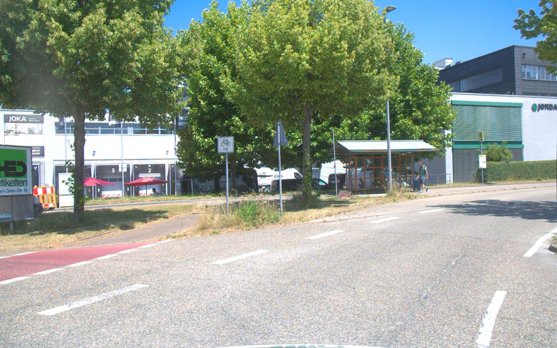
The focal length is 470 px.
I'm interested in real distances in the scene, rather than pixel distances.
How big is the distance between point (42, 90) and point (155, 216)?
541 cm

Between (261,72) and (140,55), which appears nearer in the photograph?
(140,55)

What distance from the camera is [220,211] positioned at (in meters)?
12.4

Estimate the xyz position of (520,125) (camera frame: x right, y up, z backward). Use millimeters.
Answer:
(20268, 3689, -39949)

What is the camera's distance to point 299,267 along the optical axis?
24.1 feet

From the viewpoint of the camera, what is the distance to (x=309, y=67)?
14605mm

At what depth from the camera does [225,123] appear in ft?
80.8

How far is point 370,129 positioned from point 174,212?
51.4 feet

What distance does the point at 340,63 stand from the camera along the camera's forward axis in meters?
14.5

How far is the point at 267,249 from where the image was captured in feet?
29.5

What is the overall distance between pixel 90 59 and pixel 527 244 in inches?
428

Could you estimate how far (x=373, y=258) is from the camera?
7884mm

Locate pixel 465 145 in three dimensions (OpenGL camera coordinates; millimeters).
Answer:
(14765, 1993, -37841)

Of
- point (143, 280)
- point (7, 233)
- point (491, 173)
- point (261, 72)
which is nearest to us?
point (143, 280)

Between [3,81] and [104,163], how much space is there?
3924cm

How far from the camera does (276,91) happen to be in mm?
16745

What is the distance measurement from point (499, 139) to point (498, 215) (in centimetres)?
2784

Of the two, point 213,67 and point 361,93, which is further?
point 213,67

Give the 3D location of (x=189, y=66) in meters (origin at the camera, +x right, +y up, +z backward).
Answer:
(-2.97, 3.17, -14.83)

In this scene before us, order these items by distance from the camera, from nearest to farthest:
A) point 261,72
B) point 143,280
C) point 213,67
point 143,280 → point 261,72 → point 213,67

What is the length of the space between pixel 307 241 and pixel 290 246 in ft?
2.06

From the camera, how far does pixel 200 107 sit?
26.1 metres

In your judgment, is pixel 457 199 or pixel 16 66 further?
pixel 457 199
